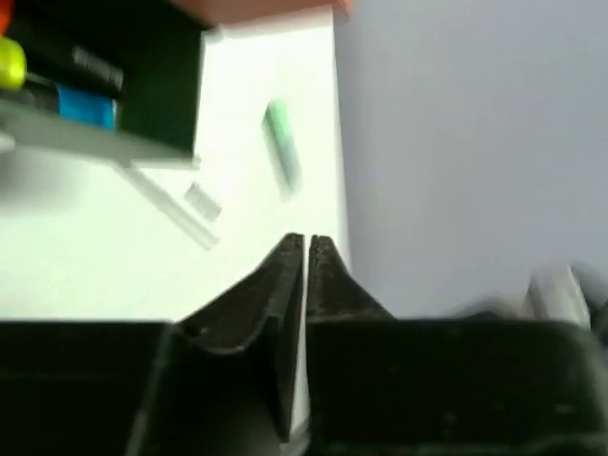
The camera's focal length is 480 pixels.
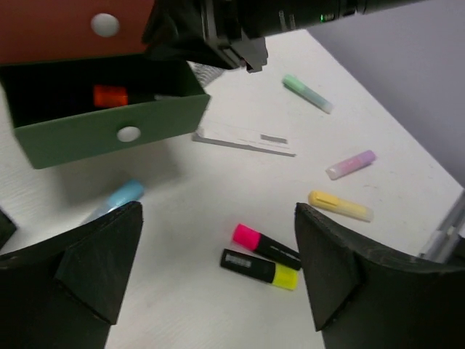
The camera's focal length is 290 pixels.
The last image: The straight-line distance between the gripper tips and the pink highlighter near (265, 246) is 25.4 centimeters.
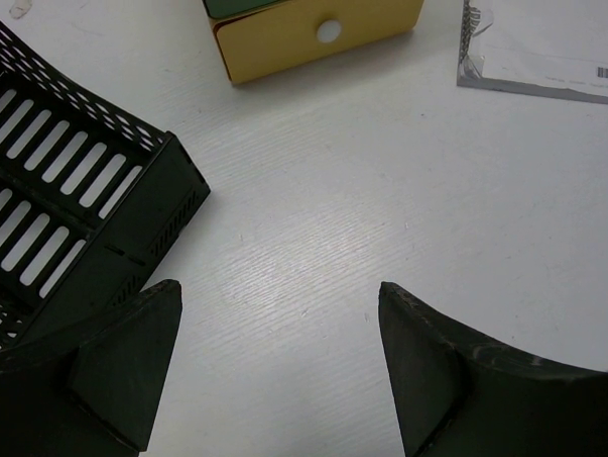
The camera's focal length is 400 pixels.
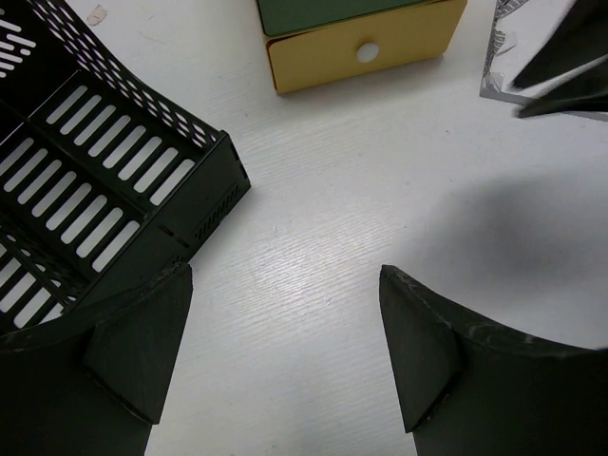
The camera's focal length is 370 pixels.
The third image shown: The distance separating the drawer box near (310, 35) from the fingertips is 27.9 centimeters.
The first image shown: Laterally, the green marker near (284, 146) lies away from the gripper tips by 4.5 centimeters to the left.
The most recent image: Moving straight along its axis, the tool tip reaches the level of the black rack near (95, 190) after 18.8 centimeters.
